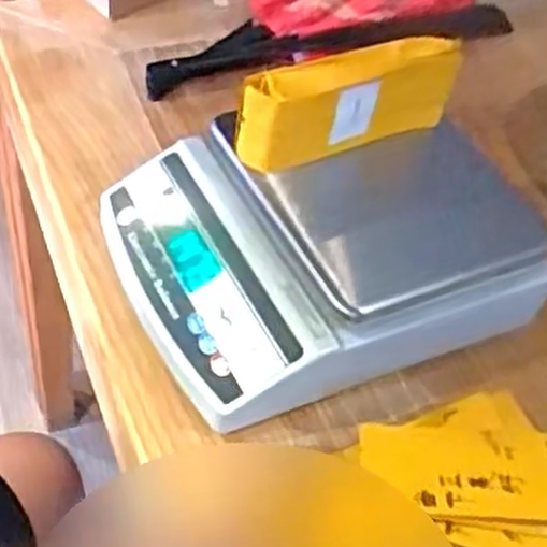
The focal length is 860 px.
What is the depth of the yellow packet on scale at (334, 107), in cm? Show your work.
Edge pixels: (235, 131), (457, 76)
True span ≈ 14.0 cm
Span in pixels = sqrt((457 - 235)^2 + (131 - 76)^2) = 229 px
Distance from the camera = focal length * true span / span in pixels = 860 * 14.0 / 229 = 52.6 cm
